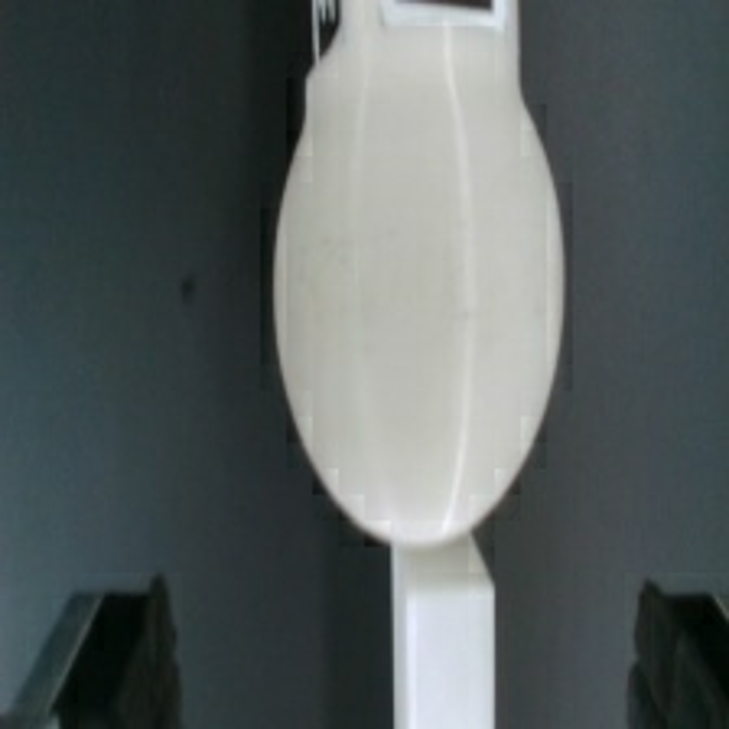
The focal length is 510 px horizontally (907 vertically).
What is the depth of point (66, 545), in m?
0.141
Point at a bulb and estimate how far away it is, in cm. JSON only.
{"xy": [411, 278], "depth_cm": 8.8}
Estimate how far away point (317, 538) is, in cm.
14.6
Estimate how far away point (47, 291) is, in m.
0.135
